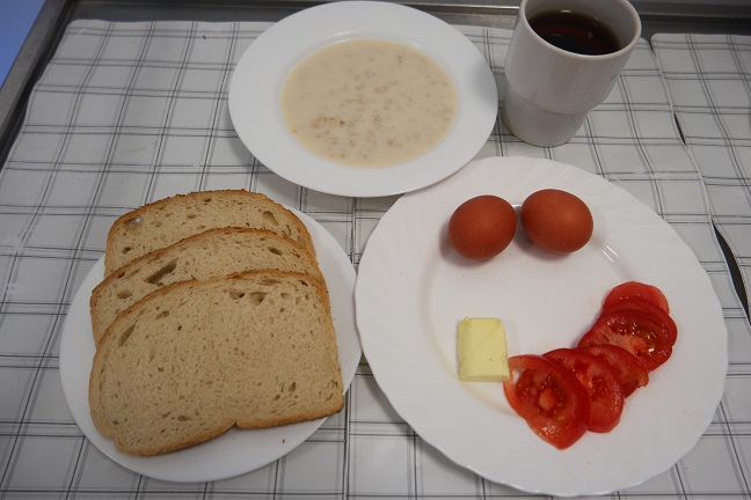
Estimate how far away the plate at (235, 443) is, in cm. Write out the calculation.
Edge pixels: (58, 350), (361, 349)
Real span ≈ 20.6 cm
Apparent span = √((361 − 58)² + (350 − 349)²) = 303 px
Focal length ≈ 500 px
Distance = focal length × real span ÷ apparent span = 500 × 20.6 ÷ 303 = 34.0 cm
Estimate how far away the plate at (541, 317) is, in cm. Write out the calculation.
Edge pixels: (356, 324), (725, 324)
Real span ≈ 25.9 cm
Apparent span = 725 − 356 = 369 px
Distance = focal length × real span ÷ apparent span = 500 × 25.9 ÷ 369 = 35.1 cm
